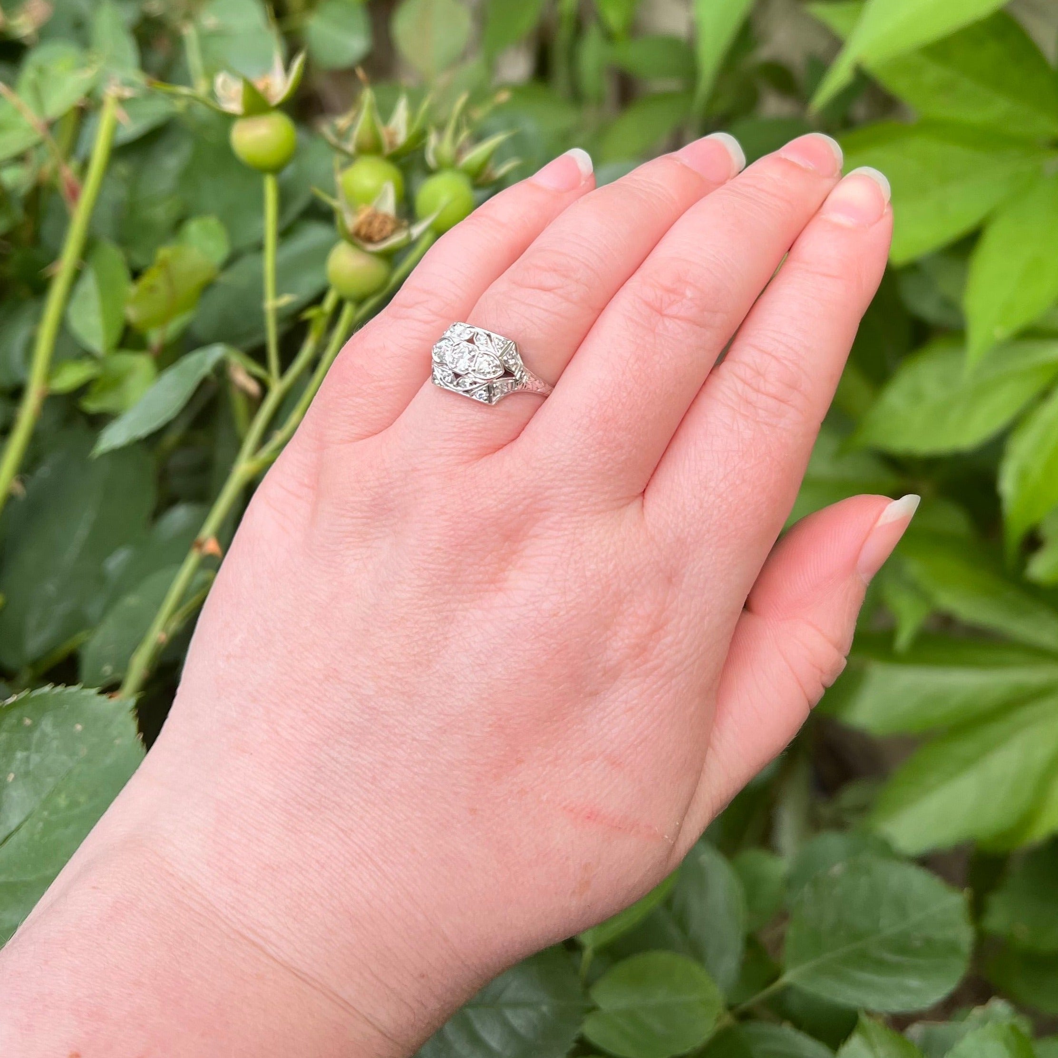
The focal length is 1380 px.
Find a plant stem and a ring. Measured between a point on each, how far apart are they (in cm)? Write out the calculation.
Plant stem: pixel (265, 454), depth: about 25.8 cm
Ring: pixel (482, 365), depth: about 22.2 cm
Difference across the image: about 4.4 cm
Depth difference = 25.8 - 22.2 = 3.6 cm
Straight-line distance = sqrt(difference across the image^2 + depth difference^2) = sqrt(4.4^2 + 3.6^2) = 5.7 cm
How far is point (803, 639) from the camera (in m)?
0.23
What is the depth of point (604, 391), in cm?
22.2
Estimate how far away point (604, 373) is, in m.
0.22
